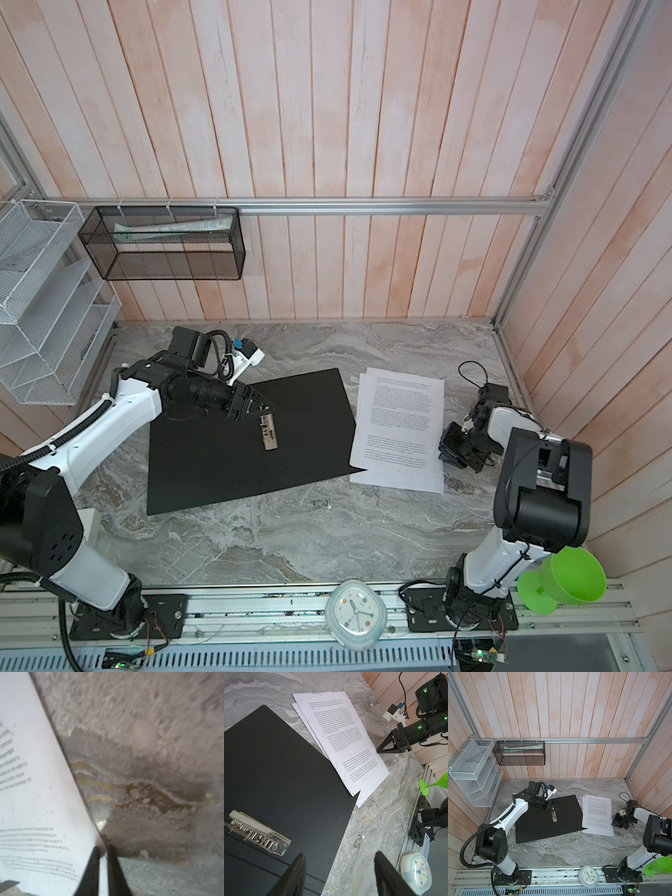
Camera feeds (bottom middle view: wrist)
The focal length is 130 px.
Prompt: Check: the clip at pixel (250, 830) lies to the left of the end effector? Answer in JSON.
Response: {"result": true}

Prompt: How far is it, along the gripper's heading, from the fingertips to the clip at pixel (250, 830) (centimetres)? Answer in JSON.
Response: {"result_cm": 10.0}

